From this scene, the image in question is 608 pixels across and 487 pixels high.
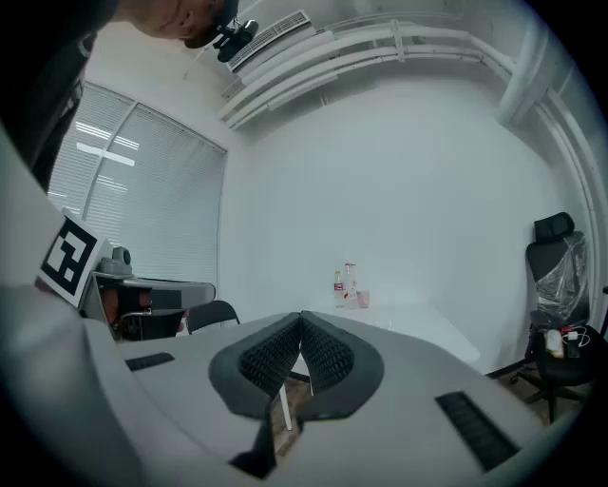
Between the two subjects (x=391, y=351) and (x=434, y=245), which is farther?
(x=434, y=245)

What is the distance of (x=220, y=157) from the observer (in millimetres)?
1258

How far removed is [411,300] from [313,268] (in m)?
0.674

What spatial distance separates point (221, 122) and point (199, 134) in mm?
379

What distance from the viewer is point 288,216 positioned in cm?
115.7

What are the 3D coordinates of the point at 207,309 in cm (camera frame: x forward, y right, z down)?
(95.8, -76.3, 53.9)

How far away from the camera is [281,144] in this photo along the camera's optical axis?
4.200ft

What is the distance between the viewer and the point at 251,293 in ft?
4.111

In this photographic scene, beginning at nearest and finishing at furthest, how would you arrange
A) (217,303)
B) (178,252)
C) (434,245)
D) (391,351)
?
(391,351)
(434,245)
(178,252)
(217,303)

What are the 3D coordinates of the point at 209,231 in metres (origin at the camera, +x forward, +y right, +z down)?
(1.143, -0.834, -0.091)

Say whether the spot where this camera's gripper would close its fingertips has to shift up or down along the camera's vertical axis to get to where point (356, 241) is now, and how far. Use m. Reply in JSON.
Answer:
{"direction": "up", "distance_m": 0.058}

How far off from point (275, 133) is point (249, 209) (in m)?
0.896

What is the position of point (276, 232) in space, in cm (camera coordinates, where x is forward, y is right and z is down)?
(119.3, -22.4, -7.8)

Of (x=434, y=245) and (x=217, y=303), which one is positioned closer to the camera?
(x=434, y=245)

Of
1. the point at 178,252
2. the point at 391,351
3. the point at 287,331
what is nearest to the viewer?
the point at 391,351

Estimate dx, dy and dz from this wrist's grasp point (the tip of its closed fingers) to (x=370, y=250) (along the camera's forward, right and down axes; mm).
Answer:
(754, 428, 3)

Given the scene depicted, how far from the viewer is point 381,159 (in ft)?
2.811

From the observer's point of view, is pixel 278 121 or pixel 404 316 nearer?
pixel 404 316

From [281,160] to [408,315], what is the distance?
1.515 meters

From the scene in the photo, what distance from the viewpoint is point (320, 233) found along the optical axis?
1019 mm

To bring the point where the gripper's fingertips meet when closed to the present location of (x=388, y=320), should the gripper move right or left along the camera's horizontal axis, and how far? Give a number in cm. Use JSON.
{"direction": "right", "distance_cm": 41.6}

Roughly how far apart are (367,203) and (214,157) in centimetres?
148.4

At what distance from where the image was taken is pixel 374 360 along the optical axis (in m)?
0.046

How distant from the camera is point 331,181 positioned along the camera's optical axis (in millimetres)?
1016

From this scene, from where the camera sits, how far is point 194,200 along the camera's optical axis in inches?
41.02

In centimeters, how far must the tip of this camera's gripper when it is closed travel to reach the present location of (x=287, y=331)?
2.7

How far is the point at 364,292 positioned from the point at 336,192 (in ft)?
2.308
